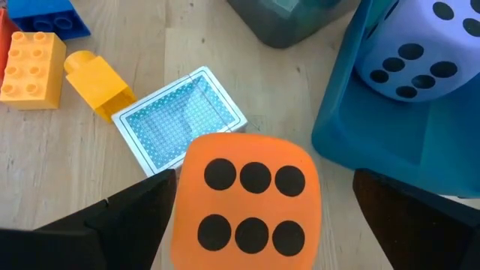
Q1. need to line up on the purple die near (417, 62), how much each way
A1. right by 0.133 metres, up by 0.043 metres

Q2. For the blue-backed playing card near (190, 109), give the up-or-down offset from the gripper's boresight in the wrist image.
A2. up by 0.005 metres

Q3. Which way should I jog the tool to line it up with the blue-backed playing card near (190, 109), left or right?
A3. left

Q4. To center the orange spotted die near (247, 222) on the gripper's axis, what sideways and vertical motion is required?
A4. left by 0.007 metres, down by 0.028 metres

Q5. please estimate depth for the orange spotted die near (247, 222)
A5. 0.122 metres

Q6. Would the gripper still be short of the blue-backed playing card near (190, 109) after advancing 0.06 metres in the direction it points? True or false?
A6. true

